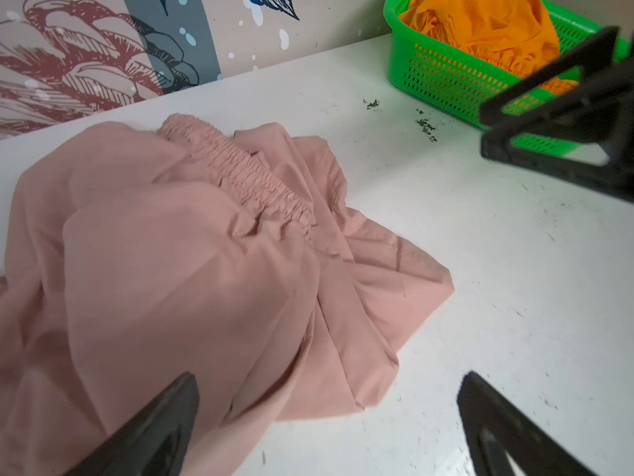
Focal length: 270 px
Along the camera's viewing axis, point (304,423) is 9 inches out.
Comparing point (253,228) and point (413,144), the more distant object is point (413,144).
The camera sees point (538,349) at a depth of 11 inches.
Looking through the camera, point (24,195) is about 10 inches away.
